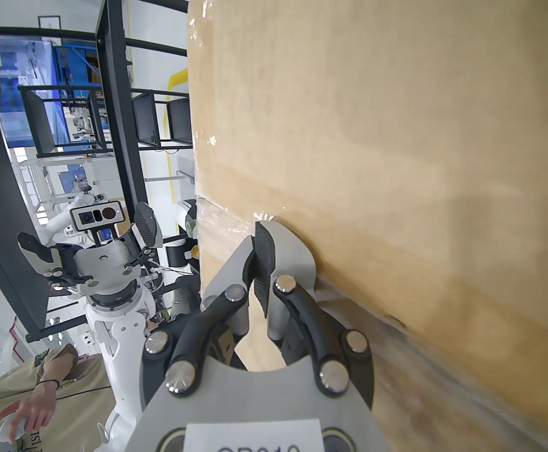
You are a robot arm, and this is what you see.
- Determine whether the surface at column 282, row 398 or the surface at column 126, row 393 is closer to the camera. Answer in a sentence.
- The surface at column 282, row 398 sits closer.
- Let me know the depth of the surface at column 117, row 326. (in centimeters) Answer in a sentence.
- The surface at column 117, row 326 sits about 32.1cm away.
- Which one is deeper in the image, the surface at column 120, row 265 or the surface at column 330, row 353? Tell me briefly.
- The surface at column 120, row 265, I'd say.
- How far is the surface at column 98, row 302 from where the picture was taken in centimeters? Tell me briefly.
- Roughly 28.4cm from the viewpoint.
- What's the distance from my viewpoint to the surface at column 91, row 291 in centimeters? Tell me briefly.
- Depth: 25.2cm.
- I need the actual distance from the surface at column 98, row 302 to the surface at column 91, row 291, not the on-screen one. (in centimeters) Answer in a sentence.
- It comes to 4.5cm.
